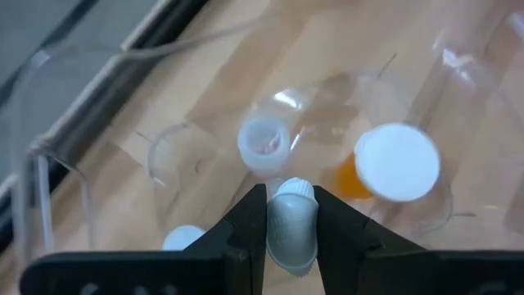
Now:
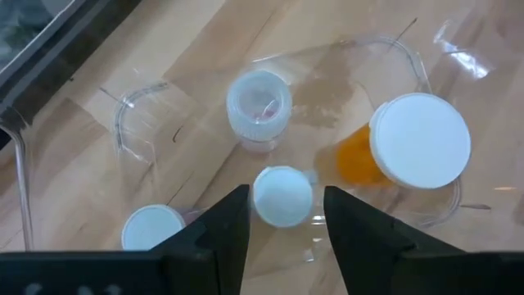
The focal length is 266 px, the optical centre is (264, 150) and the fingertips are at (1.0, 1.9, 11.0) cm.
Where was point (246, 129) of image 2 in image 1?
[254, 161]
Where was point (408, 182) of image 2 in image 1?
[388, 196]
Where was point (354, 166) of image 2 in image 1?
[351, 183]
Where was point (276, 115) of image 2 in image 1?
[278, 148]
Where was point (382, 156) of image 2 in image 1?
[365, 176]
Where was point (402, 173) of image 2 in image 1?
[382, 189]
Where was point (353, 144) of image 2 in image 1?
[348, 165]
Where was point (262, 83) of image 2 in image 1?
[265, 124]
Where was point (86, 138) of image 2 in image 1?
[124, 173]
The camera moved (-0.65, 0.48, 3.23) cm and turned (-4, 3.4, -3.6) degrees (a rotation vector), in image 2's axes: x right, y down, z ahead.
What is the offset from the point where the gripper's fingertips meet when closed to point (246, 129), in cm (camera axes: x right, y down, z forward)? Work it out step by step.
In image 1: (254, 161)
Lens distortion: small, but the shift is too small to rely on once the turn is undone
Depth by eye ~ 13.0 cm
Right of the camera = (x - centre x) * depth / focal length = (246 - 264) * 13.0 / 266 = -0.9 cm
Down from the camera = (y - centre y) * depth / focal length = (129 - 150) * 13.0 / 266 = -1.0 cm
From the fingertips = (right, down, depth) - fingertips = (-0.9, -1.0, 13.0) - (1.0, 1.9, 11.0) = (-1.9, -2.9, 2.0) cm
Would the fingertips close on that exact spot? no
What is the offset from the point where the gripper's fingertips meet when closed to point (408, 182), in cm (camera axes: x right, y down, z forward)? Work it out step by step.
In image 1: (388, 196)
Lens distortion: small
Without the rotation = (388, 196) rotated by (4, -3.4, 3.6) degrees = (366, 183)
Shift in x = 366 - 408 = -42 px
Pixels from centre = 366 - 264 = 102 px
Depth = (focal length * move right - pixels from centre * move ahead) / shift = (266 * (-0.65) - 102 * 3.23) / (-42) = (-172.9 - 329.46) / (-42) = -502.36 / (-42) = 12.0 cm
Right of the camera = (x - centre x) * depth / focal length = (408 - 264) * 12.0 / 266 = 6.5 cm
Down from the camera = (y - centre y) * depth / focal length = (182 - 150) * 12.0 / 266 = 1.4 cm
From the fingertips = (right, down, depth) - fingertips = (6.5, 1.4, 12.0) - (1.0, 1.9, 11.0) = (5.5, -0.5, 1.0) cm
Would the fingertips close on that exact spot? no
